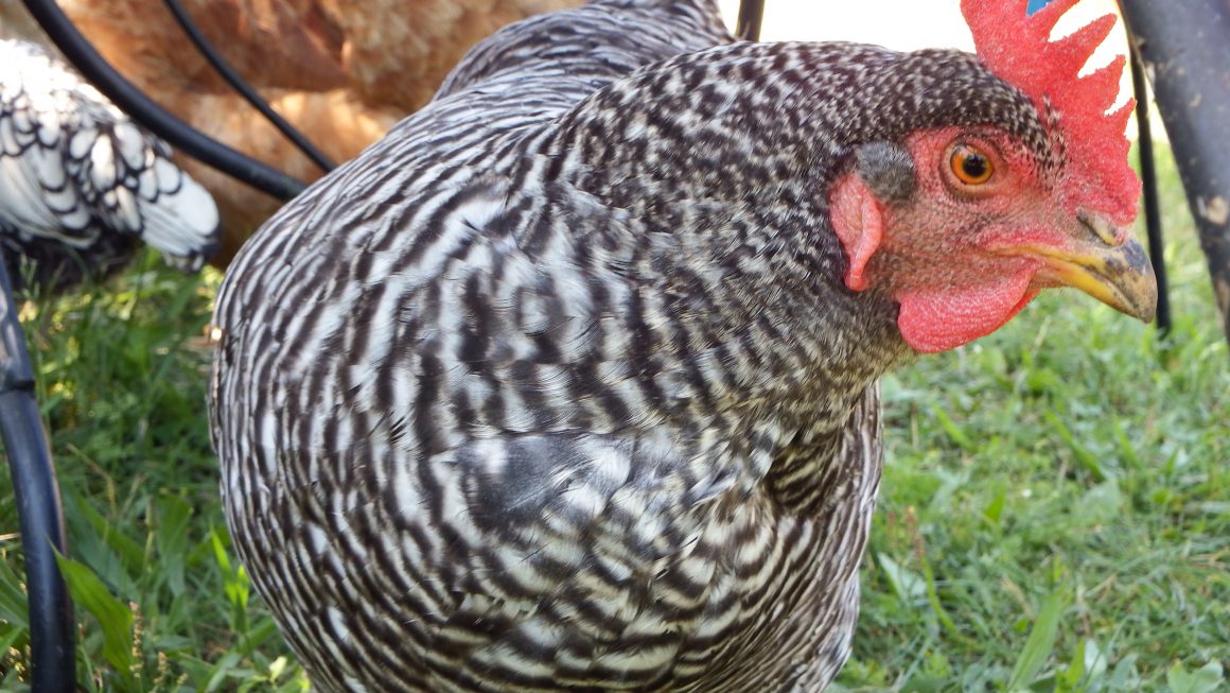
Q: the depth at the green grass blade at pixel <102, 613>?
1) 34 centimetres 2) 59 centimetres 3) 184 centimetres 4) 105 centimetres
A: 2
